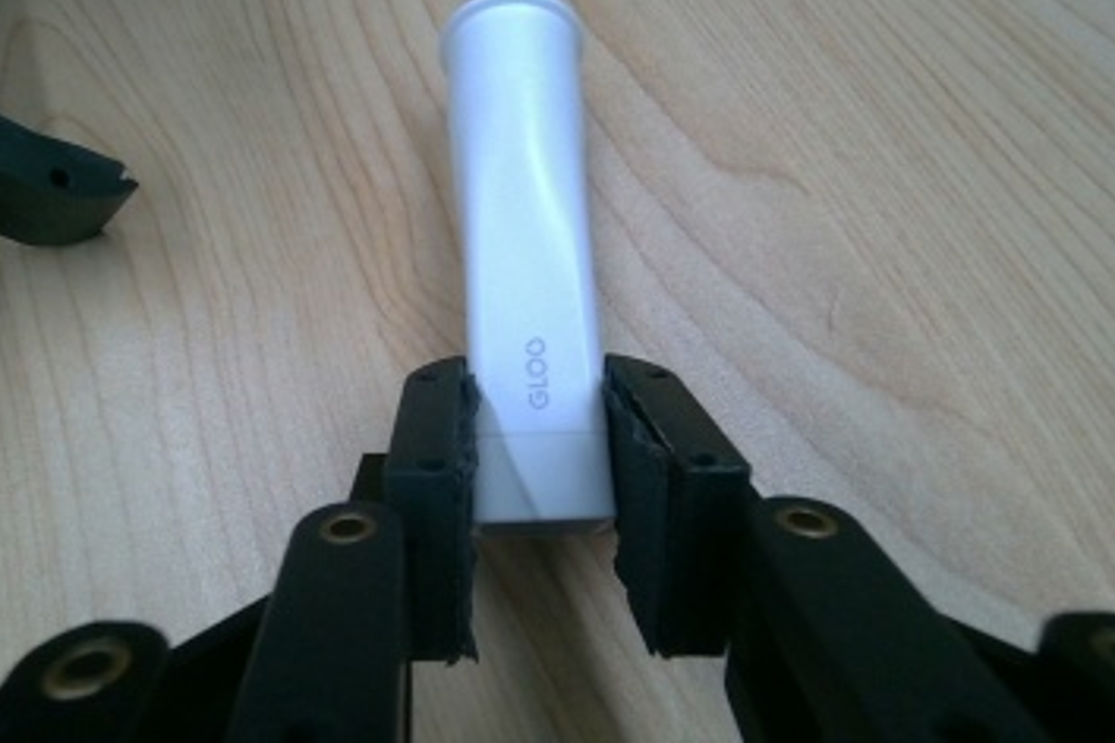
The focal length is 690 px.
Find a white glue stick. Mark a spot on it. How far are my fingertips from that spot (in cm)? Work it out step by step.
Where the fingertips would meet: pixel (535, 405), depth ≈ 11.2 cm
White glue stick: pixel (530, 288), depth ≈ 8.5 cm
Forward = object depth - fingertip depth = 8.5 - 11.2 = -2.7 cm
Right of the fingertips ≈ -0.3 cm
Down from the fingertips ≈ -1.6 cm
Total distance = √(forward² + right² + down²) = √((-2.7)² + (-0.3)² + (-1.6)²) = 3.2 cm
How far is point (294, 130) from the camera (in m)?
0.138
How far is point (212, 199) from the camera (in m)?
0.132
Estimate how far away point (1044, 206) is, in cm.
12.9
